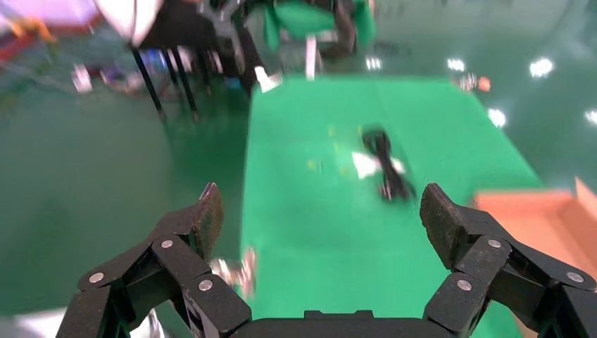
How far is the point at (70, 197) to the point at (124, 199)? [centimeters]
24.2 centimeters

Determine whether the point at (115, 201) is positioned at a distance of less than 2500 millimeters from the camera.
yes

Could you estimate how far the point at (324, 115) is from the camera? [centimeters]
76.2 centimeters

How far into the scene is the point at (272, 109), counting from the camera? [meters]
0.772 meters

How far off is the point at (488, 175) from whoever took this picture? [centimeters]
62.8 centimeters

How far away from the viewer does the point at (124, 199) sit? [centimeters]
135.5 centimeters

